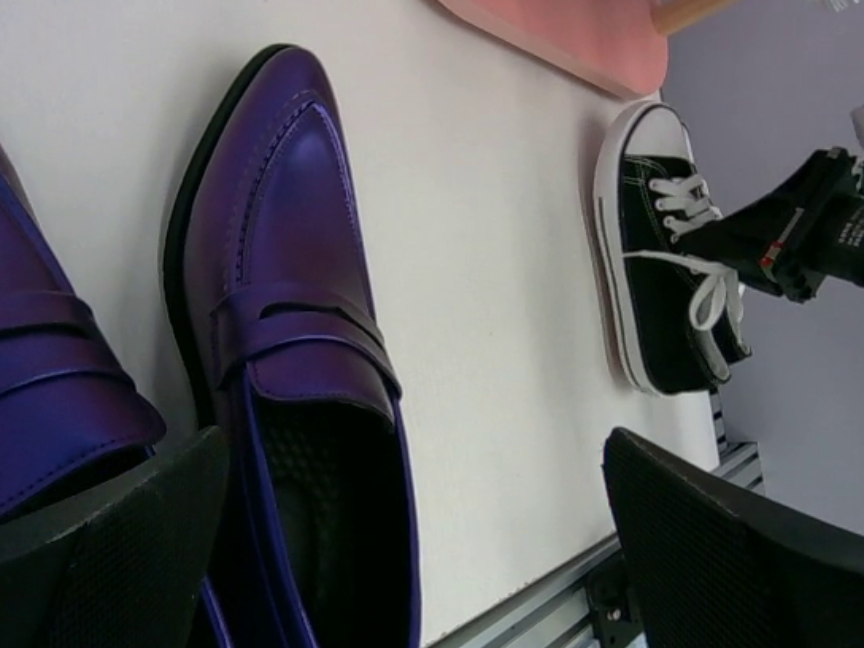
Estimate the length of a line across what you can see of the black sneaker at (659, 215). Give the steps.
Actual size: about 26.1 cm
Opposite edges: (638, 104), (693, 389)
Apparent size = sqrt((693 - 638)^2 + (389 - 104)^2) = 290 px
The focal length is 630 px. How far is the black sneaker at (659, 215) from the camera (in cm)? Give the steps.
Distance = focal length * actual size / apparent size = 630 * 26.1 / 290 = 56.7 cm
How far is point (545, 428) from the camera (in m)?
0.478
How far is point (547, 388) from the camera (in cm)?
48.6
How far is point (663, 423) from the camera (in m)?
0.616
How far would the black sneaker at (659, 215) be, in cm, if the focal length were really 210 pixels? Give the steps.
Distance = focal length * actual size / apparent size = 210 * 26.1 / 290 = 18.9 cm
